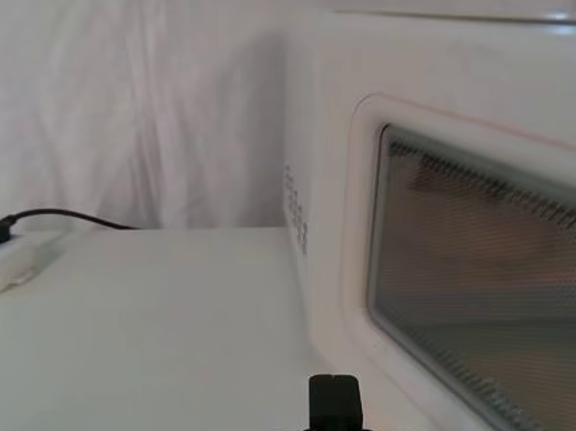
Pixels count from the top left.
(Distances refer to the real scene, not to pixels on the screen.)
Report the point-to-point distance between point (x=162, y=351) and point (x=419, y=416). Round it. About 21 cm.
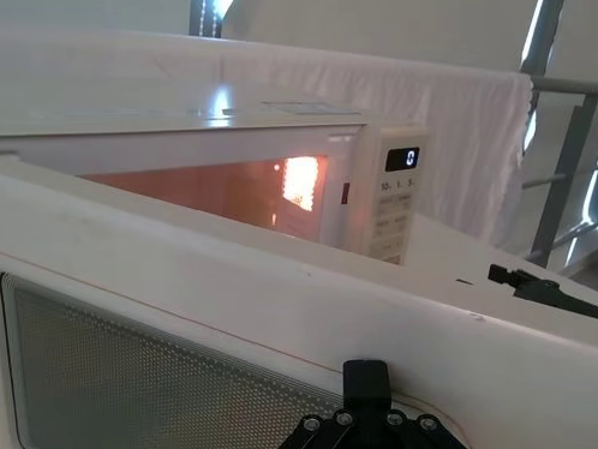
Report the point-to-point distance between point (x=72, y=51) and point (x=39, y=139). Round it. About 35 cm.
